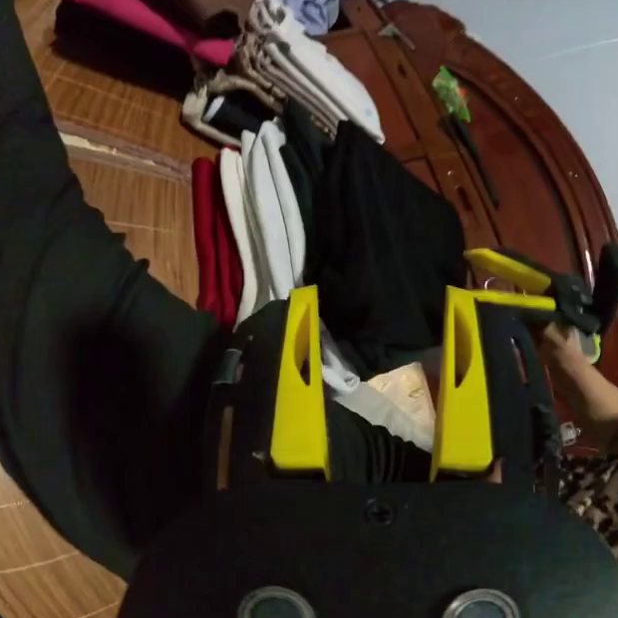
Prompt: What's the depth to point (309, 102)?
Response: 38.9 cm

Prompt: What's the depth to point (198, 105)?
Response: 35.6 cm

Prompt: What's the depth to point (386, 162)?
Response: 37.2 cm

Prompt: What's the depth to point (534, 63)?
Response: 52.3 cm

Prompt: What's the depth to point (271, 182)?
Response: 32.6 cm

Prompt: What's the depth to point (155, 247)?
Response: 32.3 cm

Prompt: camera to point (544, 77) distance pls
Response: 51.4 cm

